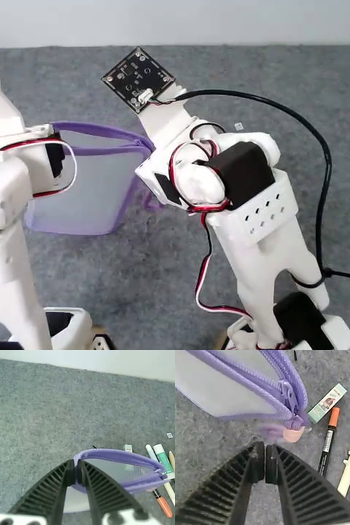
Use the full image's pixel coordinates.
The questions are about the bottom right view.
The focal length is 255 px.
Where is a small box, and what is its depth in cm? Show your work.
Pixel: (328, 402)
Opposite edges: (311, 419), (343, 387)
Size in the image = √((343 - 311)² + (419 - 387)²) = 45 px
Actual size ≈ 6.3 cm
Distance = focal length × actual size / size in the image = 255 × 6.3 / 45 = 35.7 cm
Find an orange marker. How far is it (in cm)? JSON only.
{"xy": [328, 441], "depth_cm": 32.9}
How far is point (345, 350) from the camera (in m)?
0.360
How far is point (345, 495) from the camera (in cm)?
31.5
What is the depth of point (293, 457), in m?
0.122
